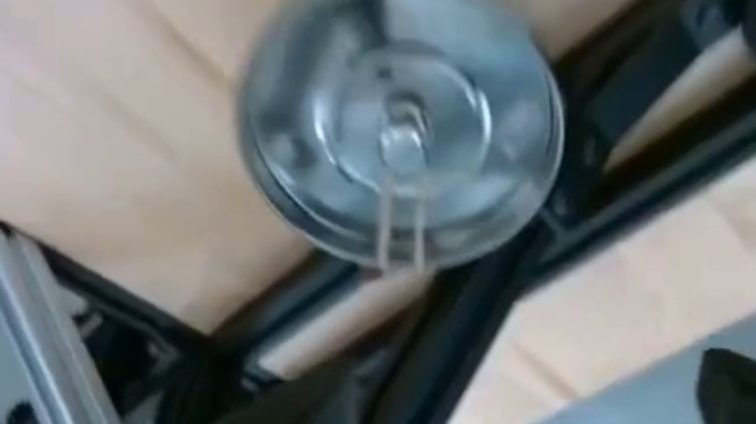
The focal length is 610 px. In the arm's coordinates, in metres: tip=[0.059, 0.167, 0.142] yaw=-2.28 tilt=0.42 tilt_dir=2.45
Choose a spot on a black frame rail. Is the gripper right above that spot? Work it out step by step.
Black frame rail: pixel (486, 286)
Going straight down, the gripper lands at: (511, 175)
Error right in the image ≈ -0.006 m
Error up in the image ≈ -0.039 m
Image right, in the arm's axes = (cos(yaw), sin(yaw)) = (cos(-2.28), sin(-2.28)) = (-0.651, -0.759)
Image up, in the arm's axes = (-sin(yaw), cos(yaw)) = (0.759, -0.651)
Move = error right × image right + error up × image up = -0.006 × (-0.651, -0.759) + (-0.039) × (0.759, -0.651) = (-0.026, 0.030) m
New position = tip + move = (0.059, 0.167) + (-0.026, 0.030) = (0.033, 0.197) m
Distance to move = √((-0.026)² + 0.030²) = 0.040 m
Lined up (within 0.02 m)? 0.040 ≥ 0.02, so no
